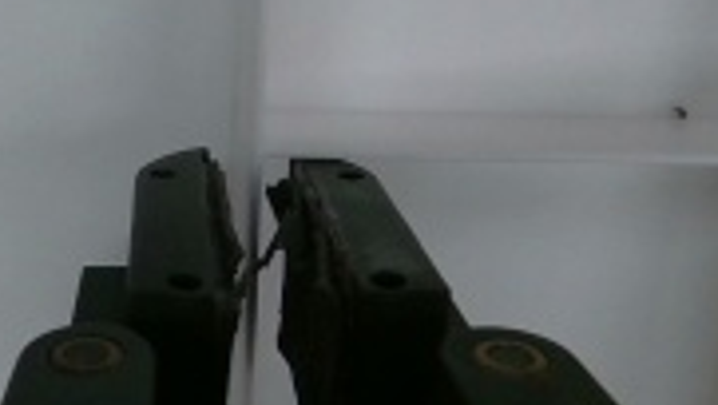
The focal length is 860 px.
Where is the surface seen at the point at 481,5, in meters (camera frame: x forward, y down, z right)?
(0.123, -0.027, 0.016)

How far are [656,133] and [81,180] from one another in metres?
0.080

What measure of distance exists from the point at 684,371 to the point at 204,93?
0.278ft

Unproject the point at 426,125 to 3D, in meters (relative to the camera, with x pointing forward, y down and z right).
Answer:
(0.125, -0.011, 0.009)

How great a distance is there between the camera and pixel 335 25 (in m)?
0.120

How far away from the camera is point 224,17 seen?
0.383 feet

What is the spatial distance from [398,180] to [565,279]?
0.097 ft

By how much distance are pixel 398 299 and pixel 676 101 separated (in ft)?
0.242

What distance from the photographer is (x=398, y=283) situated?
0.077 m

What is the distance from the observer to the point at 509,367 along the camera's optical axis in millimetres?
75

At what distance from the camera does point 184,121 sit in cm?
11.9

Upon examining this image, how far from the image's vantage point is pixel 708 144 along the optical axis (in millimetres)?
125

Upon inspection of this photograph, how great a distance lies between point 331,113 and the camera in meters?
0.123

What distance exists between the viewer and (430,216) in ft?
0.426

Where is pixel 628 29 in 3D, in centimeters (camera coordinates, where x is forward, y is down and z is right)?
(12.8, -2.4, 3.6)

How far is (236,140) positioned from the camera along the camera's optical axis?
11.2 centimetres

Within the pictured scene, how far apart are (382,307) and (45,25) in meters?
0.067

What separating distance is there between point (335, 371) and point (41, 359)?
26 millimetres
